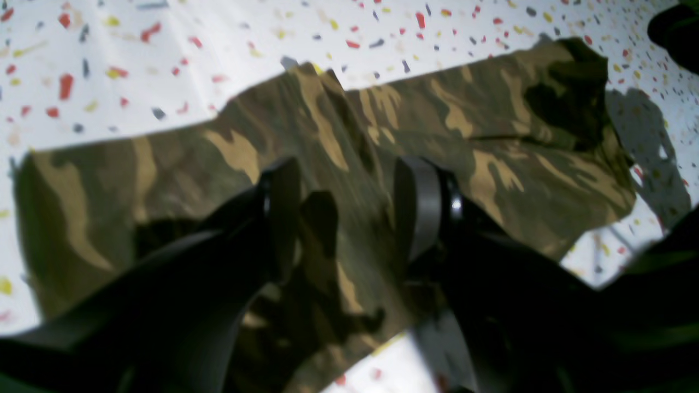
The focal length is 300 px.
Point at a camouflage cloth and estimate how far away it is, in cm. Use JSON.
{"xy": [503, 118], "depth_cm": 26.5}
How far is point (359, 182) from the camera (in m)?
0.211
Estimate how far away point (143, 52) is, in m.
0.193
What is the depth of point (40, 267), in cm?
15.9
